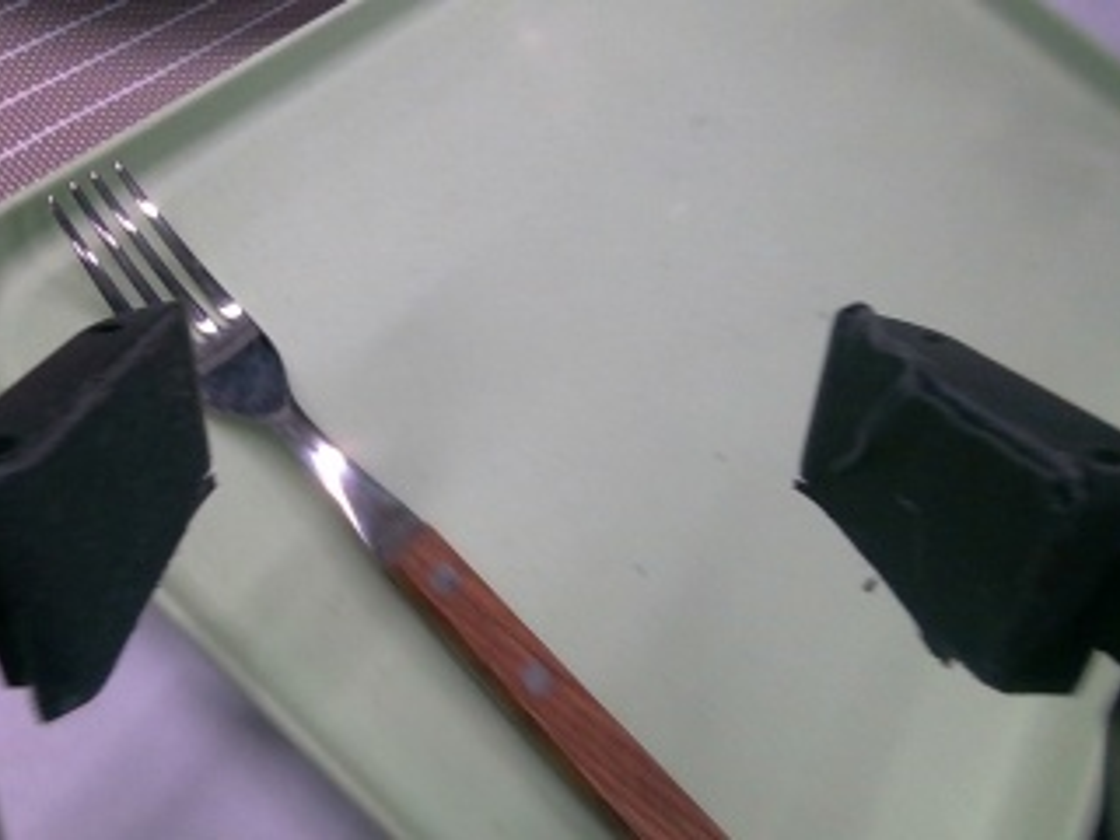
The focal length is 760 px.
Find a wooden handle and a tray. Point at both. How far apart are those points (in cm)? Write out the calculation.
Wooden handle: pixel (600, 757), depth ≈ 15.0 cm
Tray: pixel (544, 211), depth ≈ 21.1 cm
Offset across the image ≈ 12.5 cm
Depth offset = 21.1 - 15.0 = 6.1 cm
Distance = √(offset across the image² + depth offset²) = √(12.5² + 6.1²) = 13.9 cm
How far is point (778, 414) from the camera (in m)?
0.205
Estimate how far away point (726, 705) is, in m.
0.170
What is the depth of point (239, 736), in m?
0.148
